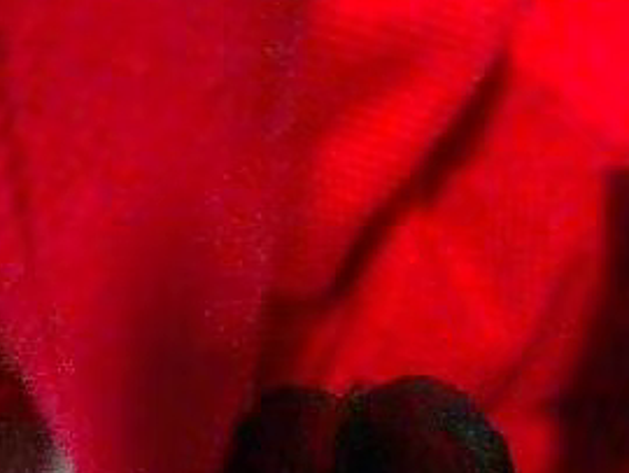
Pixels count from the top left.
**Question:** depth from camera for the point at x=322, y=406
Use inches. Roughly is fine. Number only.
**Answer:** 3

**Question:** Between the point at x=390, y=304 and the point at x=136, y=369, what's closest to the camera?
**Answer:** point at x=136, y=369

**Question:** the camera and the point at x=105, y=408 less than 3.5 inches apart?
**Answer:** Yes.

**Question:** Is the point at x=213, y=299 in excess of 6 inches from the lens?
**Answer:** No.

